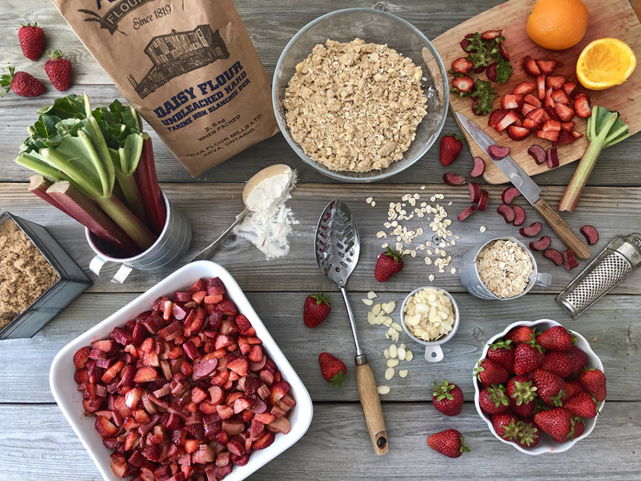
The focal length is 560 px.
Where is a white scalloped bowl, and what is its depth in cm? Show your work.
Pixel: (544, 438)
Opposite edges: (539, 319), (542, 453)
Size in pixels = √((542 - 539)² + (453 - 319)²) = 134 px
Physical size ≈ 14.0 cm
Distance = focal length × physical size / size in pixels = 560 × 14.0 / 134 = 58.5 cm
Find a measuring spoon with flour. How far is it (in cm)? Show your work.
Pixel: (256, 199)
Opposite edges: (193, 261), (289, 166)
Size in pixels = √((289 - 193)² + (261 - 166)²) = 135 px
Physical size ≈ 15.6 cm
Distance = focal length × physical size / size in pixels = 560 × 15.6 / 135 = 64.7 cm
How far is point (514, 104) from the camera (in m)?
0.643
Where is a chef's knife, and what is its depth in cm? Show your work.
Pixel: (527, 189)
Opposite edges: (457, 112), (587, 257)
Size in pixels = √((587 - 457)² + (257 - 112)²) = 195 px
Physical size ≈ 22.3 cm
Distance = focal length × physical size / size in pixels = 560 × 22.3 / 195 = 64.0 cm
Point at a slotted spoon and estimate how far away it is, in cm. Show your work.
Pixel: (339, 269)
Opposite edges: (329, 204), (379, 454)
Size in pixels = √((379 - 329)² + (454 - 204)²) = 255 px
Physical size ≈ 29.0 cm
Distance = focal length × physical size / size in pixels = 560 × 29.0 / 255 = 63.7 cm
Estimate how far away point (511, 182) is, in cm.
65.6
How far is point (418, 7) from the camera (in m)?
0.674
